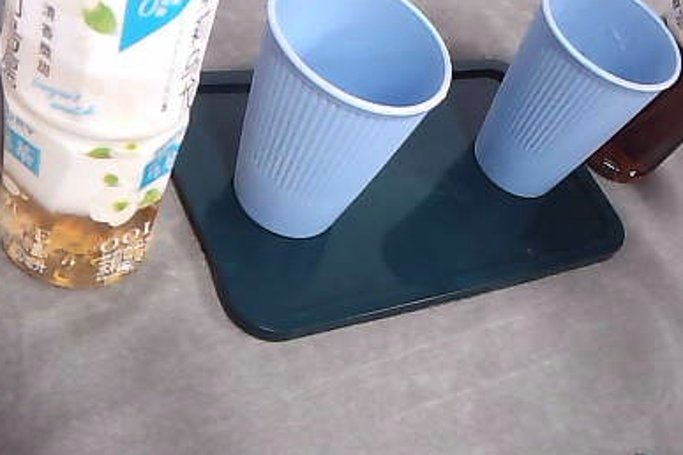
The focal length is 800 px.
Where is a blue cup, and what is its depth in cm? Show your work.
Pixel: (574, 110)
Edges: (511, 65), (627, 119)
Span in pixels = sqrt((627 - 511)^2 + (119 - 65)^2) = 128 px
True span ≈ 6.8 cm
Depth = focal length * true span / span in pixels = 800 * 6.8 / 128 = 42.5 cm
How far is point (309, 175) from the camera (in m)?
0.353
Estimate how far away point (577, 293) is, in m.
0.471
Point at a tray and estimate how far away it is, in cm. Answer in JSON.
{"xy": [433, 233], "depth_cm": 44.2}
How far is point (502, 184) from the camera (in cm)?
48.4
